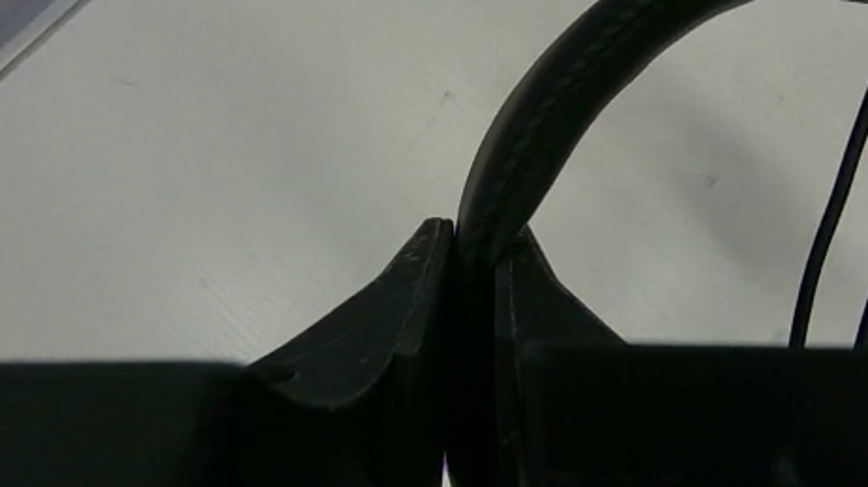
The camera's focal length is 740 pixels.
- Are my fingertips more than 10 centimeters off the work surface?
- yes
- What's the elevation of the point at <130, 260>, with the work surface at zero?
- 0.0 centimeters
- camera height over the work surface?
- 38.0 centimeters
